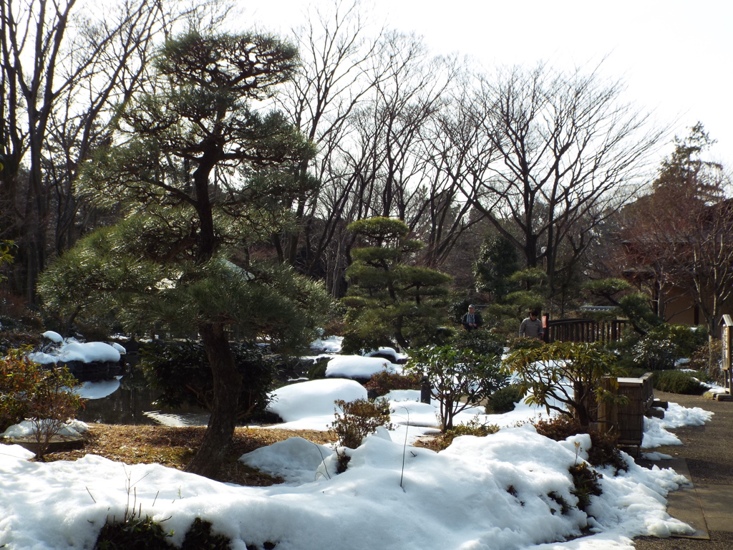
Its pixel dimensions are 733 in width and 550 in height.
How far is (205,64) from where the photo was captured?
17.4ft

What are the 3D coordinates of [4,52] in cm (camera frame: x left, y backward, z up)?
(1082, -1761, 665)

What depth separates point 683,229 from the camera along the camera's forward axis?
17.7 meters

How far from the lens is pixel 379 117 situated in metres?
24.8

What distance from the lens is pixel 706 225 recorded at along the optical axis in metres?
18.4

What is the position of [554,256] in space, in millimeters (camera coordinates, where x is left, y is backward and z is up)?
(-8130, -25484, 790)

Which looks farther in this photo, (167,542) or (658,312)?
(658,312)

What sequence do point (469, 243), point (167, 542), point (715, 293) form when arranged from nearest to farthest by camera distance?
point (167, 542) → point (715, 293) → point (469, 243)

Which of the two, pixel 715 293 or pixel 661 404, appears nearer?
pixel 661 404

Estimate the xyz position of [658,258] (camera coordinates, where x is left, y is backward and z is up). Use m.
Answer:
(-9.34, -18.81, 0.54)

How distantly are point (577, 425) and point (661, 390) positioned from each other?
7.26 metres

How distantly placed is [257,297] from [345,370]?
30.8 ft

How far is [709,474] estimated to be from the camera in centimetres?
561

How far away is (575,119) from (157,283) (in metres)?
20.8

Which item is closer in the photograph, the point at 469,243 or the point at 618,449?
the point at 618,449

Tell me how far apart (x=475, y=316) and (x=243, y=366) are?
13.0 meters

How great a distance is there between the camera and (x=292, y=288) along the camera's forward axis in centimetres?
516

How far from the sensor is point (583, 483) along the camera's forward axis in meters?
4.78

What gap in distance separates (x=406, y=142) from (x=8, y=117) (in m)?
15.0

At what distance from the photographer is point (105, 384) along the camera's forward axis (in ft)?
52.2

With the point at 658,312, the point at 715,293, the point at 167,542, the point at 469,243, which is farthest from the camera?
the point at 469,243

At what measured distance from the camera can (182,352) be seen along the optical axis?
6.24 m

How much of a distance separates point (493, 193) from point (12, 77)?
20.1m
